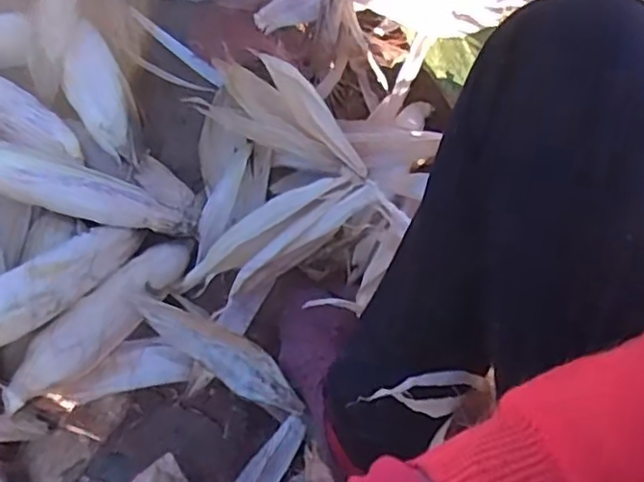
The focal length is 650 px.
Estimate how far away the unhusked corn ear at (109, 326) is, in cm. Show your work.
Edges: (4, 401), (192, 249)
Actual size ≈ 23.6 cm
Size in the image = √((192 - 4)² + (401 - 249)²) = 242 px
Depth = focal length × actual size / size in the image = 650 × 23.6 / 242 = 63.4 cm
